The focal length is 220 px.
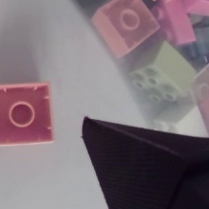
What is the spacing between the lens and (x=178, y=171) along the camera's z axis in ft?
0.177

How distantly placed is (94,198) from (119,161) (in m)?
0.070

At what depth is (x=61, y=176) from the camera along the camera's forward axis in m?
0.132

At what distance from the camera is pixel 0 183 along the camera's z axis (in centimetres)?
11.7

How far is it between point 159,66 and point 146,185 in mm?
73

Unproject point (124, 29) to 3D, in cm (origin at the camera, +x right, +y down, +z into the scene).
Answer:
(1.3, -4.4, 12.6)

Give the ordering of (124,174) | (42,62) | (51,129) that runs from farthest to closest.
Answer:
(42,62) > (51,129) > (124,174)

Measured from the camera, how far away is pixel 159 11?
0.131 meters

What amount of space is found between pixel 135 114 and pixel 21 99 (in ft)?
0.262

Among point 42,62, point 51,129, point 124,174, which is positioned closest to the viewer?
point 124,174

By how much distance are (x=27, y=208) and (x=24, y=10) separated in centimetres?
13.0

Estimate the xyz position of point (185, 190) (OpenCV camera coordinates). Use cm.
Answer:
(2.3, 2.2, 5.1)

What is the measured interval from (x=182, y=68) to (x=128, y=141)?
73 millimetres

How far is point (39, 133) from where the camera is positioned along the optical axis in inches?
4.23

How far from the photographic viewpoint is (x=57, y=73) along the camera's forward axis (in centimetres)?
13.3

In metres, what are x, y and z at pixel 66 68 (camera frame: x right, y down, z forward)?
(-0.024, -0.023, 0.135)

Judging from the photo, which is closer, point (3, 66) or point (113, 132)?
point (113, 132)

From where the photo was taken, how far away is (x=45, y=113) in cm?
11.0

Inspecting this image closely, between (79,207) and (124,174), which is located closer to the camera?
(124,174)

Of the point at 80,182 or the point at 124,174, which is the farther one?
the point at 80,182

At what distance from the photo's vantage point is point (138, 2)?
130 mm

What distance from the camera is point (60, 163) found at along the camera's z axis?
131 millimetres

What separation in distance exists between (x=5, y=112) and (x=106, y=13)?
0.261 ft
